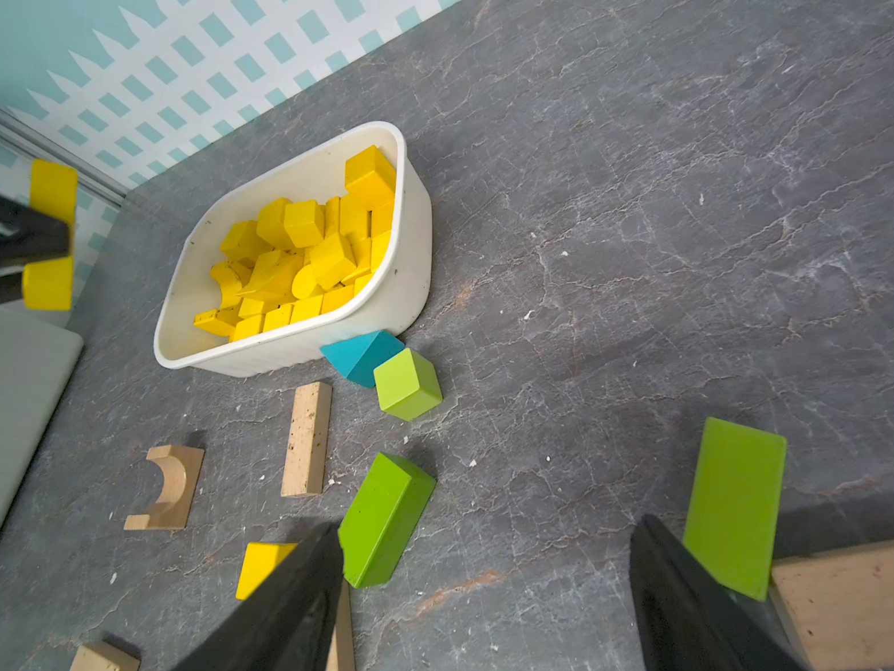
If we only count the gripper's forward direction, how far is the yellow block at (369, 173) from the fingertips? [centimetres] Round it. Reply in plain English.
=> In the gripper's forward direction, the gap from the tips to the yellow block at (369, 173) measures 25cm.
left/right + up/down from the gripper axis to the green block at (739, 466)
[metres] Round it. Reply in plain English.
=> The alignment correction needed for the green block at (739, 466) in the gripper's own frame is 0.11m to the right and 0.03m down.
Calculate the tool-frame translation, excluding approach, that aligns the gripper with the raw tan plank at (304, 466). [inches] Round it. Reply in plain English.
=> The in-plane displacement from the gripper axis to the raw tan plank at (304, 466) amounts to 5in to the left and 4in down.
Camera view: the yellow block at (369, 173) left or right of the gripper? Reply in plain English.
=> Measured against the claw, the yellow block at (369, 173) lies left.
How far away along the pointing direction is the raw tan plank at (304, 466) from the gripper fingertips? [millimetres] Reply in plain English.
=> The along-axis distance from the fingertips to the raw tan plank at (304, 466) works out to 139mm.
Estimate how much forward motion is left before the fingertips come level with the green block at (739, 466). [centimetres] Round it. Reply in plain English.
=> Along the tool axis, the green block at (739, 466) sits beyond the tool tip by 6cm.
